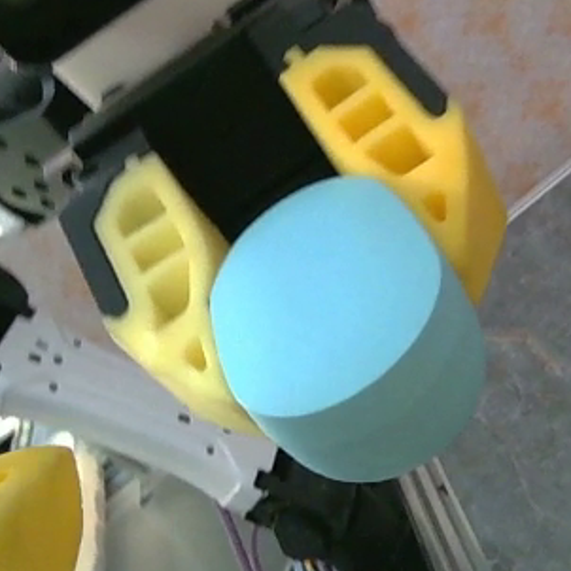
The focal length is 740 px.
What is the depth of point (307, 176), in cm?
20.0
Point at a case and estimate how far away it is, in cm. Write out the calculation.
Pixel: (346, 326)
Opposite edges: (242, 406), (451, 266)
Apparent span = √((451 - 242)² + (406 - 266)²) = 252 px
Real span ≈ 3.8 cm
Distance from the camera = focal length · real span / apparent span = 740 · 3.8 / 252 = 11.2 cm
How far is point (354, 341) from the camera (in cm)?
11.0
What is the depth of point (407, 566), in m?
0.547
